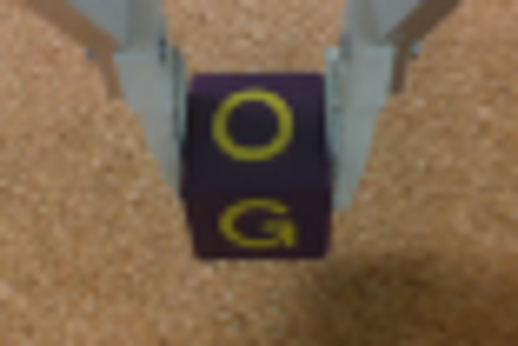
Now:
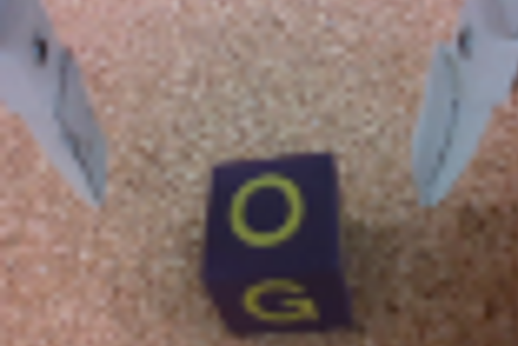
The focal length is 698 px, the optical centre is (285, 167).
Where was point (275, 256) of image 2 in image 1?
moved
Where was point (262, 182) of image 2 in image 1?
moved
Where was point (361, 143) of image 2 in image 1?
hidden
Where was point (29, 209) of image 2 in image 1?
out of view
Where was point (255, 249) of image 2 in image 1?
moved
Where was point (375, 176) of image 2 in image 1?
hidden
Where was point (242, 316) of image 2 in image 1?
moved
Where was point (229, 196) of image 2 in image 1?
moved
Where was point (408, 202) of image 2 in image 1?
hidden
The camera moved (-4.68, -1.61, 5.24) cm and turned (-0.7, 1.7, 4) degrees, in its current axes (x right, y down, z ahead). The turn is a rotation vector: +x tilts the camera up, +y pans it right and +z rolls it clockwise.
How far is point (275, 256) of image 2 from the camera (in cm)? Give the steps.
Same point in image 1: it moved, so can't triangulate
Depth by eye ≈ 17.7 cm
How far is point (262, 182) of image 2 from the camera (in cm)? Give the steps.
Same point in image 1: it moved, so can't triangulate
Depth by eye ≈ 19.2 cm
